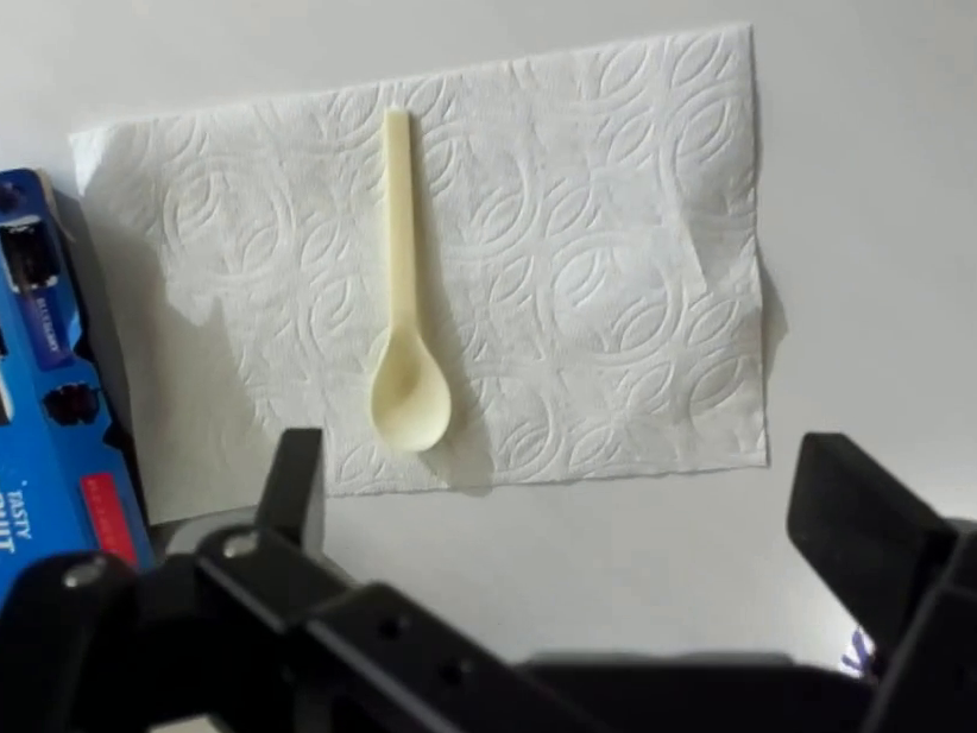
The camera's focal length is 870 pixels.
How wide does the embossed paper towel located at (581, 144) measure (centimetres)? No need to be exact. 18cm.
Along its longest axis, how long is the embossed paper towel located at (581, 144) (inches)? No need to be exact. 11in.
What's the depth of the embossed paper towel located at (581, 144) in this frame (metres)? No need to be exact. 0.34m.
